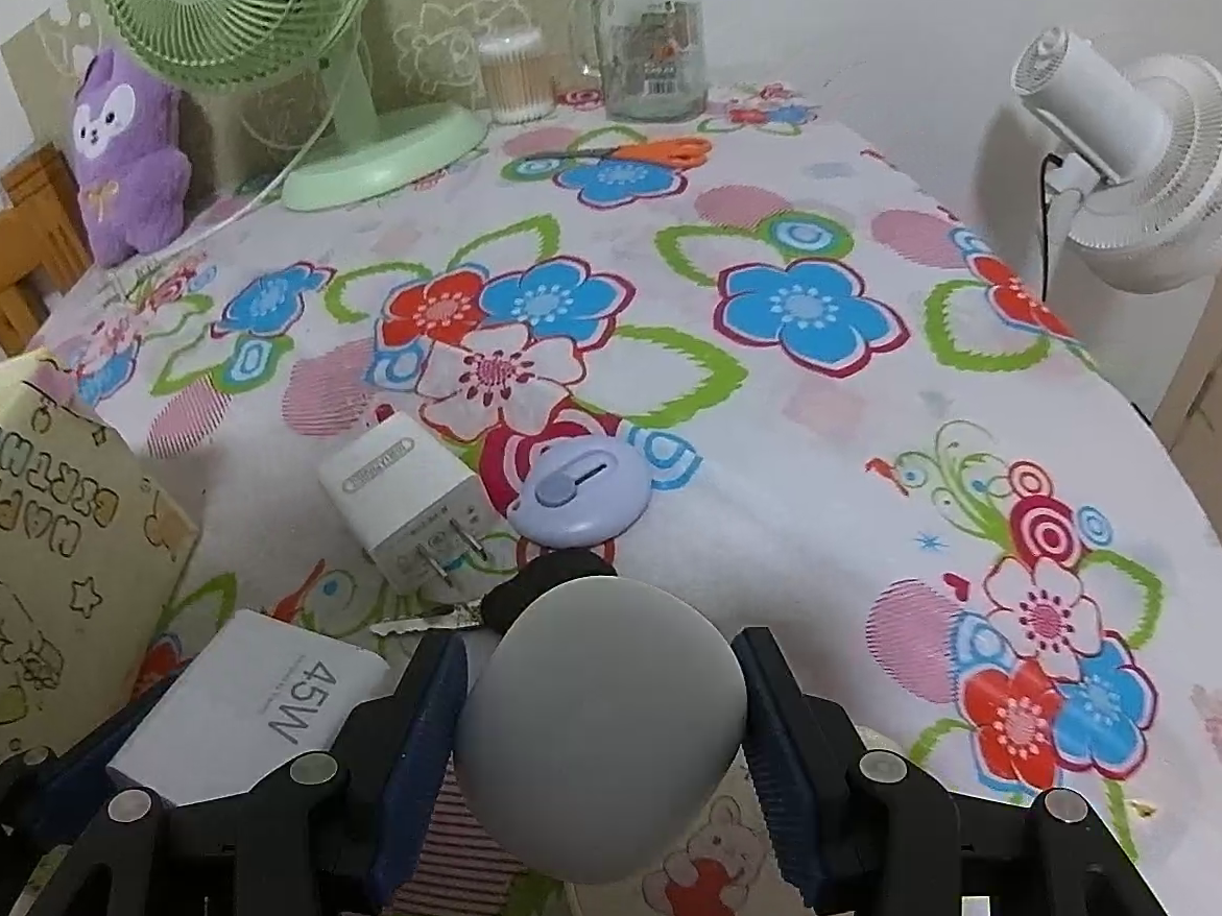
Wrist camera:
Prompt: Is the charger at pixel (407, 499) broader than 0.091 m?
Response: no

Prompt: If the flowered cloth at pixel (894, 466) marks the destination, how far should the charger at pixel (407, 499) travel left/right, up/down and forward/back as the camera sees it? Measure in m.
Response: 0.151 m to the right, 0.010 m up and 0.013 m forward

